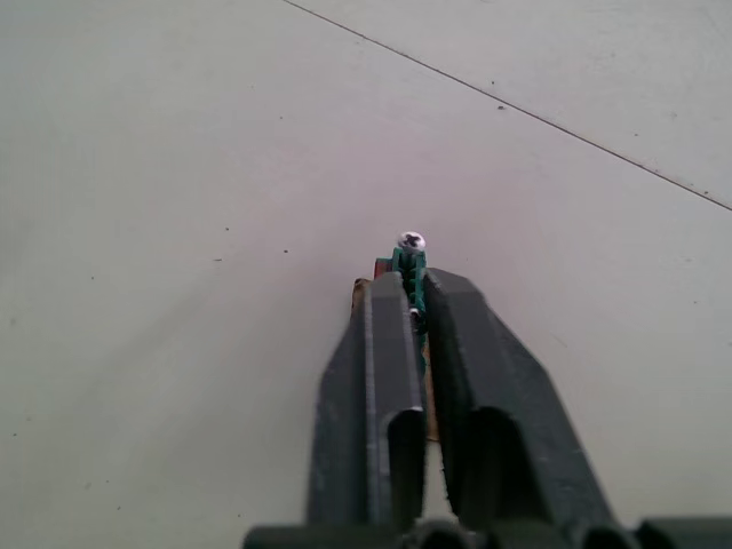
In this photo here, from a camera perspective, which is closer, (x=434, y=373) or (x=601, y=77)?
(x=434, y=373)

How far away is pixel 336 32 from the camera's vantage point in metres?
0.21

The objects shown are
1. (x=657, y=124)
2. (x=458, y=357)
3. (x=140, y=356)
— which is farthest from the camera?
(x=657, y=124)

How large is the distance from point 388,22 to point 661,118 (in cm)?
13.3

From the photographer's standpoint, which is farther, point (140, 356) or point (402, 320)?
point (140, 356)

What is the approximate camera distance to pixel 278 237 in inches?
5.96

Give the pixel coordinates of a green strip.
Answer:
[408, 275]

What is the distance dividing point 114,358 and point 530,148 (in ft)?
0.53

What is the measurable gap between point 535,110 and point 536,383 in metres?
0.15

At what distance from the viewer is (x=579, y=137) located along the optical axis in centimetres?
17.8

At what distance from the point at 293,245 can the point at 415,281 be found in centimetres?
6.1

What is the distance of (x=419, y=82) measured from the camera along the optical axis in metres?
0.20

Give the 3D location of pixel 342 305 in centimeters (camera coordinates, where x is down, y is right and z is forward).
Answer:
(1.1, -0.6, 13.6)

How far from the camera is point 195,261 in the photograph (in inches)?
5.79

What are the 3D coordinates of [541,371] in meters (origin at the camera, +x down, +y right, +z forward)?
(0.015, 0.027, 0.068)

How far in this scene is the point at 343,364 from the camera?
0.230ft

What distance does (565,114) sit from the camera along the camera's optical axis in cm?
18.5

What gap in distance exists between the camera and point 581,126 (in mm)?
182
